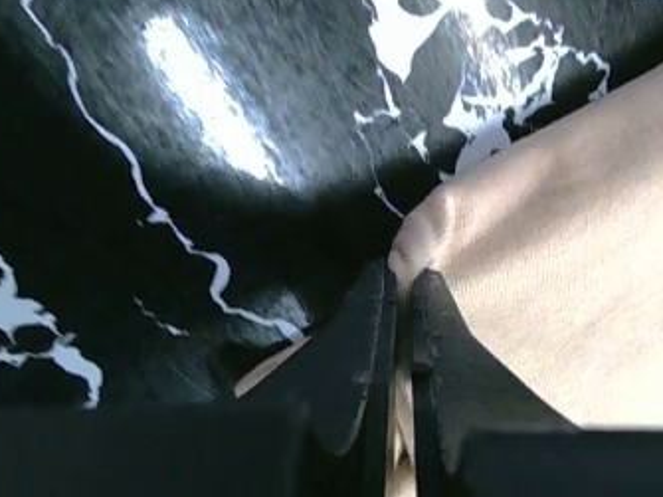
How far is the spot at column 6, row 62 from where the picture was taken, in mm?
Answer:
124 mm
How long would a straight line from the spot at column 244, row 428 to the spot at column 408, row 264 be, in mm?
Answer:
109 mm
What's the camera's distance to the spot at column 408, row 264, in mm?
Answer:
144 mm
